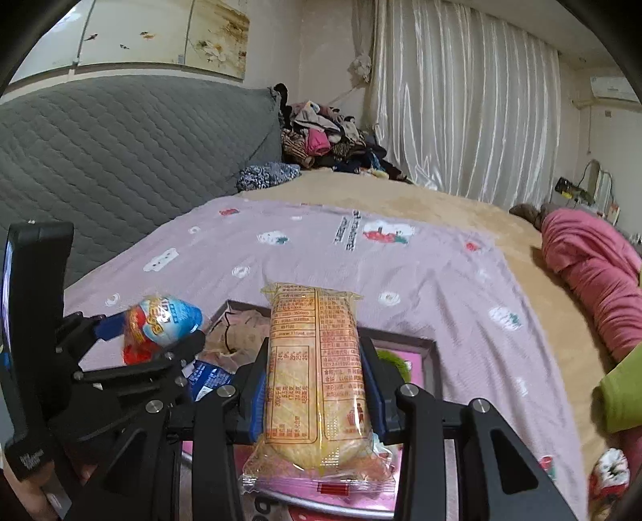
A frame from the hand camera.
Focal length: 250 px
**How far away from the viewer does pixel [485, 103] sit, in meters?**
1.519

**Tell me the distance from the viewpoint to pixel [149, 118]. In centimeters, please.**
54.3

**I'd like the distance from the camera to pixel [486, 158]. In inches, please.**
72.1

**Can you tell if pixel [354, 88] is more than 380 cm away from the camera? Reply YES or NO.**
NO

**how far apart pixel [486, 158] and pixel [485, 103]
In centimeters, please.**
60.7

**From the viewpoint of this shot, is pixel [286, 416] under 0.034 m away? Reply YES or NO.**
NO

